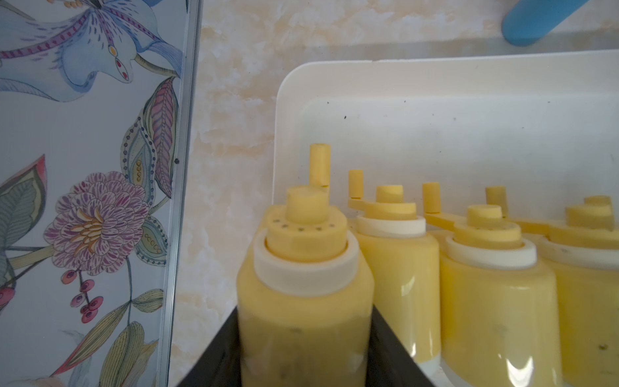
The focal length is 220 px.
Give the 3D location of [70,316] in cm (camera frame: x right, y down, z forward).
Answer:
(-20.4, 9.8, 18.9)

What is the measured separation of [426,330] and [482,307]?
0.02 meters

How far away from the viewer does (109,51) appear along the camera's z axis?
0.20 meters

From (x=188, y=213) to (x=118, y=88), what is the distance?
0.13 metres

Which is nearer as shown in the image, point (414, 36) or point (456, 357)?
point (456, 357)

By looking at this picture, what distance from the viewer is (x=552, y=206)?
0.536 ft

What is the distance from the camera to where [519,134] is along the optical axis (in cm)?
16.7

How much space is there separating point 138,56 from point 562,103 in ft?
1.22

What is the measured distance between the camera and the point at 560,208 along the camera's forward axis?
0.16 meters

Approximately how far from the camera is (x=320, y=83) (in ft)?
0.57

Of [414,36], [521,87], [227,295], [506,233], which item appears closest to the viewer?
[506,233]

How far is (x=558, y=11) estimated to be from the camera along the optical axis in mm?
137

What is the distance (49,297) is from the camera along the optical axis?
173 millimetres

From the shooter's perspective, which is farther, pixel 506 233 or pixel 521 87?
pixel 521 87

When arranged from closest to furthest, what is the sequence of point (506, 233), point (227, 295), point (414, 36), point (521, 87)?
point (506, 233) → point (521, 87) → point (414, 36) → point (227, 295)

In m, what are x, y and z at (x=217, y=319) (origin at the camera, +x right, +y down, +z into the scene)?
(-0.089, 0.113, 0.215)

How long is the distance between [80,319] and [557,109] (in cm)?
41.8

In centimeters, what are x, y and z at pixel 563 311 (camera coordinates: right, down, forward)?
(11.2, 4.9, 10.1)

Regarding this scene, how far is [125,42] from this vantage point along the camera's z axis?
0.21 m

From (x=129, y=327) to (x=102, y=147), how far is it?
0.593 ft

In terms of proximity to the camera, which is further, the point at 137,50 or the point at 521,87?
the point at 137,50

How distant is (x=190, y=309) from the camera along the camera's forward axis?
22.0 centimetres
